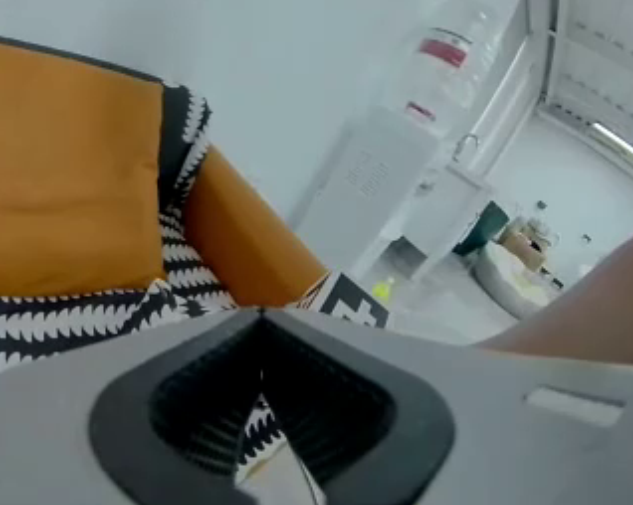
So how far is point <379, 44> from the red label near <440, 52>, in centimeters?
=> 22.2 cm.
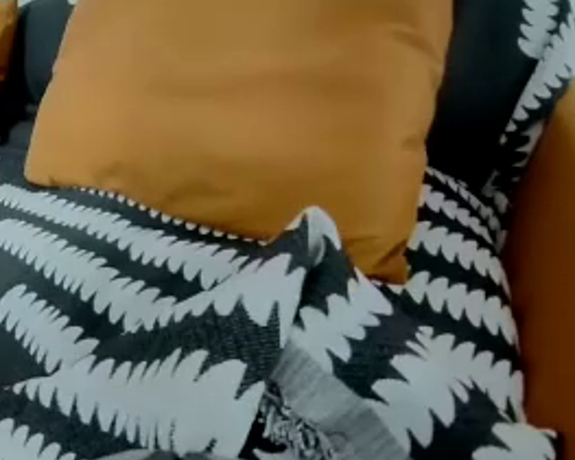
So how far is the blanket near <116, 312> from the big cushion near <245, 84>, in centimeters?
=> 23.0 cm.
